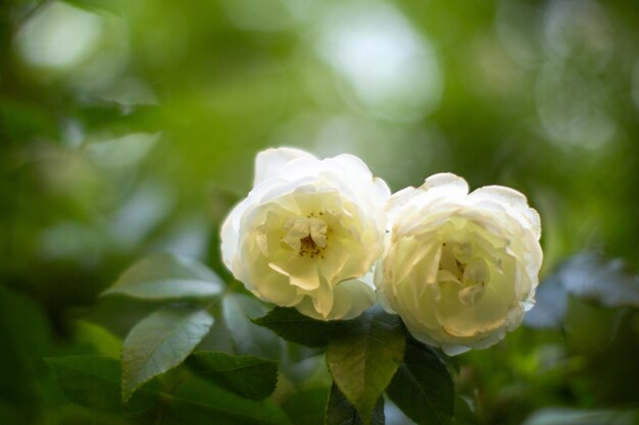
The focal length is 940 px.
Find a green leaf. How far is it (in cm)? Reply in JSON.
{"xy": [167, 279], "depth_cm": 44.6}
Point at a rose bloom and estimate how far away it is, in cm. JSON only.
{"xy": [460, 261], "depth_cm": 37.3}
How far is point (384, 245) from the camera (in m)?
0.370
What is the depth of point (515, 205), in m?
0.372
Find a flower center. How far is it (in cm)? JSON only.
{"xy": [463, 272], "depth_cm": 37.4}
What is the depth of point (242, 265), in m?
0.373
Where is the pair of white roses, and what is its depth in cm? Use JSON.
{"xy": [396, 236], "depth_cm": 36.5}
